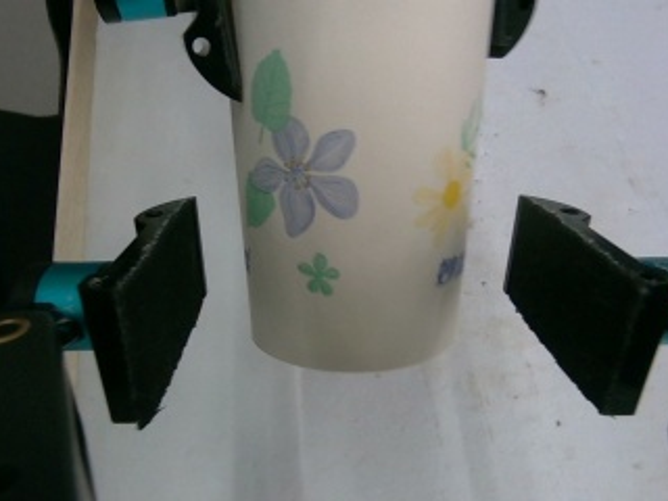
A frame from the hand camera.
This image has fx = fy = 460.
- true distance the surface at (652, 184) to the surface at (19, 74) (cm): 110
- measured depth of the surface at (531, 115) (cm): 27
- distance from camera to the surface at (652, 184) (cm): 27
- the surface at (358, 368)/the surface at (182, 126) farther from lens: surface at (182, 126)
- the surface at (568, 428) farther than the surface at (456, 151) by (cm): 11
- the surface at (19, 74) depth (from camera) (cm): 91
